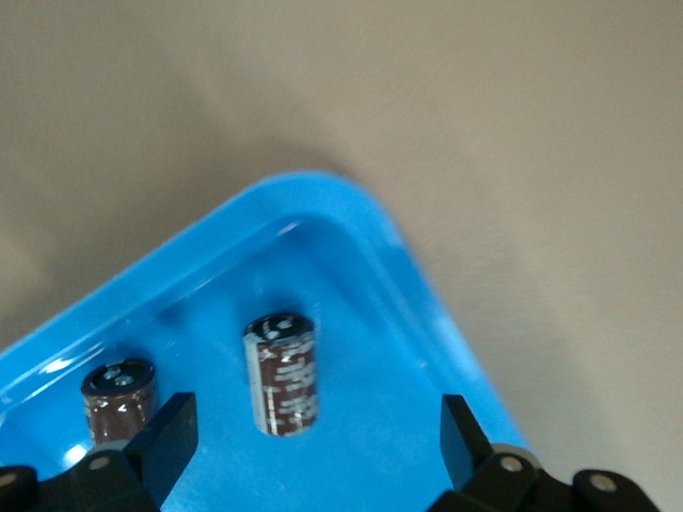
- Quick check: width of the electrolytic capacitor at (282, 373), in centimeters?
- Close to 2.9 centimeters.
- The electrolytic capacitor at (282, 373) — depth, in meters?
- 0.171 meters from the camera.
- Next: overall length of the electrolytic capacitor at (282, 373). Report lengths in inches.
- Maybe 2.1 inches.
